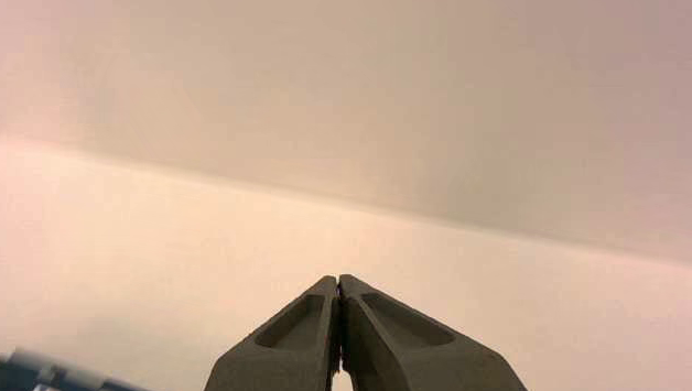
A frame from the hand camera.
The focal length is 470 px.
The depth of the spot at pixel (x=515, y=206) minus the depth of the spot at pixel (x=201, y=346) comes out to 87 mm.
The estimated distance from the spot at pixel (x=515, y=206) to the spot at pixel (x=630, y=143) is 133 mm.
From the viewpoint of this photo, the spot at pixel (x=613, y=169) is 509 mm away.
